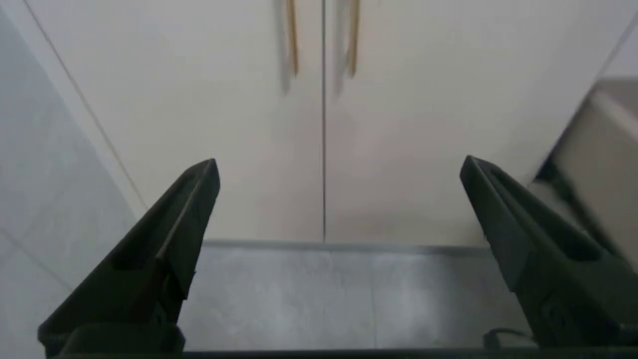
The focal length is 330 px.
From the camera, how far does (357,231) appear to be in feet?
2.38

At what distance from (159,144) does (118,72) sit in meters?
0.13

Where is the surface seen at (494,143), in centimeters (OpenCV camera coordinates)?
(28.8, -6.4, 53.2)

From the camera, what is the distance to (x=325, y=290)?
0.81 meters

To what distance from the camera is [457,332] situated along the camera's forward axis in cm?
72.6

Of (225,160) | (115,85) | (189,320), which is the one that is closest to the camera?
(115,85)

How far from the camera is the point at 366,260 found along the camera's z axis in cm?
86.3

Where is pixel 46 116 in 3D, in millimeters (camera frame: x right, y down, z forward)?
(-398, -98, 482)

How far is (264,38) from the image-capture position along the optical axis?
16.80 inches

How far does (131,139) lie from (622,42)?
72.1cm

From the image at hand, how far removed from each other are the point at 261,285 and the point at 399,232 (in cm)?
36.5

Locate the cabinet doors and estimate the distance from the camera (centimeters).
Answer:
[419, 119], 50.7 centimeters

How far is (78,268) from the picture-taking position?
0.56m

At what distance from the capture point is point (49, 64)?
467mm

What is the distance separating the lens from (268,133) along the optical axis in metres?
0.54

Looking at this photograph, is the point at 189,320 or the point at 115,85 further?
the point at 189,320

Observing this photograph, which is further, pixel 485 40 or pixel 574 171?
pixel 574 171

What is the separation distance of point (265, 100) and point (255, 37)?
0.09m
